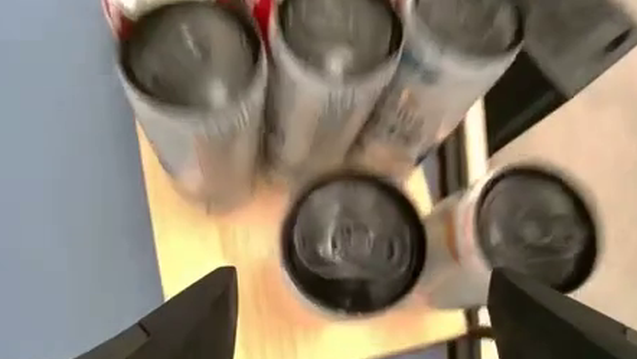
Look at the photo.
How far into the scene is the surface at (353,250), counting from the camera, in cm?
I'd estimate 15.8 centimetres.
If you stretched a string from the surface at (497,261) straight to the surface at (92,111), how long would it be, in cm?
That's roughly 32.5 centimetres.
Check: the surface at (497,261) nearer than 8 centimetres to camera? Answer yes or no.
No
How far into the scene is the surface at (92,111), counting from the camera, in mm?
It's 368 millimetres away.
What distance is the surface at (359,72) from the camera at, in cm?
Close to 18.6 centimetres.
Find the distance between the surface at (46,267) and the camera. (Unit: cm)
It's about 32.5 centimetres away.
